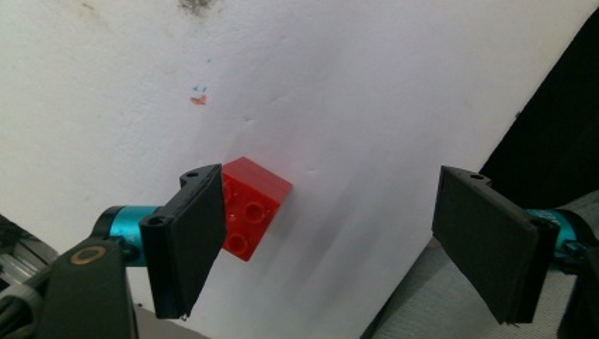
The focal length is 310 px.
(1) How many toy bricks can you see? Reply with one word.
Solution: One
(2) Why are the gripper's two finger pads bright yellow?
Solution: They're black, not yellow.
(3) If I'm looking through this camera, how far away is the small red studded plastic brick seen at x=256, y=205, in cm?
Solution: approximately 12.6 centimeters
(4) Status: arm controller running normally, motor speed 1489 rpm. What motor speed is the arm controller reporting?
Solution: The reported motor speed is 1489 rpm.
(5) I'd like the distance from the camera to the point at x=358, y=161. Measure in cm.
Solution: approximately 15.8 centimeters
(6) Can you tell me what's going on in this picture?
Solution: A gripper with two dark fingers is open above a scuffed white surface, with a red studded toy brick beside the left finger.
